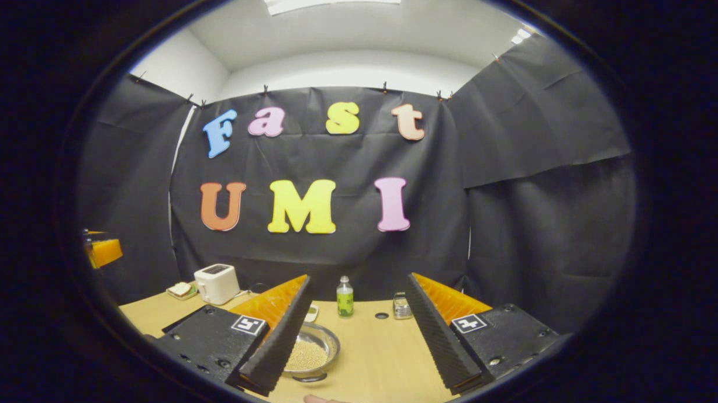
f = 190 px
From the viewpoint of this photo, the point at (413, 147) is one hundred one centimetres away.
Seen from the camera, of the point at (329, 230) and the point at (314, 67) the further one is the point at (314, 67).
The camera sees the point at (405, 130) at a depth of one hundred two centimetres.
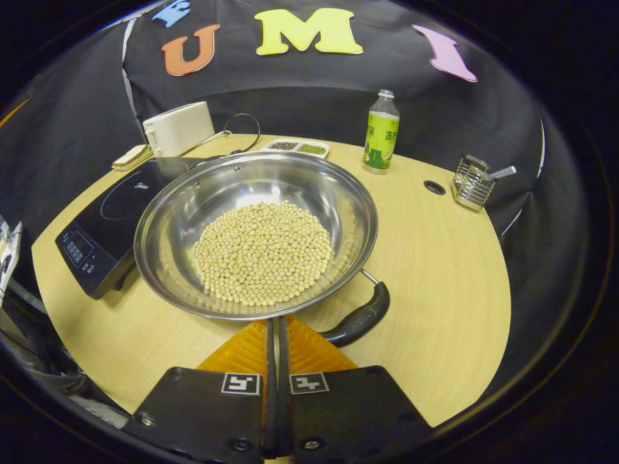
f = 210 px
From the viewpoint of this photo, the point at (180, 132) is forty-five centimetres away.
Seen from the camera, of the point at (304, 146) and the point at (186, 289) the further one is the point at (304, 146).
The camera sees the point at (276, 127) at a depth of sixty-seven centimetres.
